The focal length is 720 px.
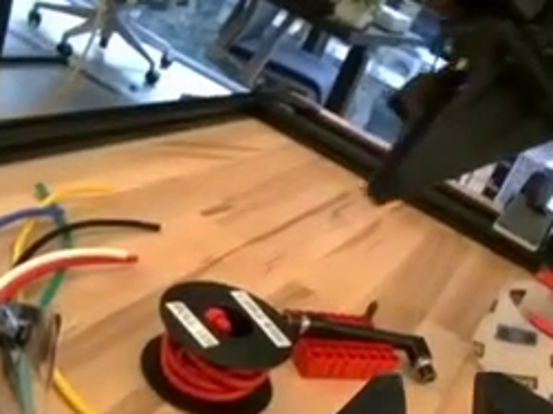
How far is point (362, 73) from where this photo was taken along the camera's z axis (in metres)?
2.32

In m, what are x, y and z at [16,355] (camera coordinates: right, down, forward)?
(-0.066, 0.038, 0.187)

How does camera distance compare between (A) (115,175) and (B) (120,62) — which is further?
(B) (120,62)

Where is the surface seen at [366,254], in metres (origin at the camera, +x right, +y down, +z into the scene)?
(0.073, 0.039, 0.569)

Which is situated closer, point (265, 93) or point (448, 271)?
point (448, 271)

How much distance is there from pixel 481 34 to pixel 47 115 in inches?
12.82

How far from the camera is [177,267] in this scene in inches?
17.38

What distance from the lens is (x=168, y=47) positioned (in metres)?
3.62

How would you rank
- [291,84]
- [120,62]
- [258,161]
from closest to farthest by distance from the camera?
[258,161]
[291,84]
[120,62]

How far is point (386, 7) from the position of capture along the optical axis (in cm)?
219.6

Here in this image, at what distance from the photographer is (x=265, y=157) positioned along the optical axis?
0.69 metres

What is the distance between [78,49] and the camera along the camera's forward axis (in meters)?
3.46

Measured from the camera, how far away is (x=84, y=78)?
3233 millimetres

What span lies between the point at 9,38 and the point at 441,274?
305.3cm

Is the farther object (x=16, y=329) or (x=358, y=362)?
(x=358, y=362)

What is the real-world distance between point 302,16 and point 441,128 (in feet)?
5.79

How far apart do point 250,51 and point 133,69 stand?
79.1 cm

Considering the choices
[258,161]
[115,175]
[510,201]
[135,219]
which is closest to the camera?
[135,219]

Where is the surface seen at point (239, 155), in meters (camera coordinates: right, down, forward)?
(-0.032, -0.045, 0.661)

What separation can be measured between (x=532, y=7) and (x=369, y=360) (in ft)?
0.68

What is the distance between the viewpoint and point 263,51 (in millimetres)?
2946

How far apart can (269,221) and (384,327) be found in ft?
0.43

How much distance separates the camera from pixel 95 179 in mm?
509
